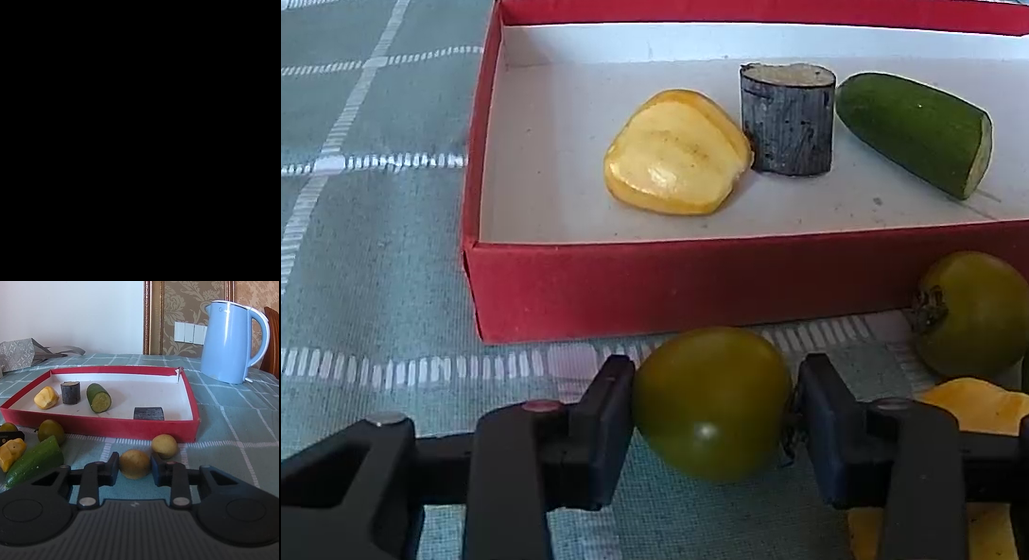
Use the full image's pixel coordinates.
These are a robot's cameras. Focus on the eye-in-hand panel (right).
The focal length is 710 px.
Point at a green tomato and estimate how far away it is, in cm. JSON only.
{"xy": [714, 402], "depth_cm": 13.4}
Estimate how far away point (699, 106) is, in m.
0.24
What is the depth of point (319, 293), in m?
0.19
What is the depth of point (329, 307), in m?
0.18
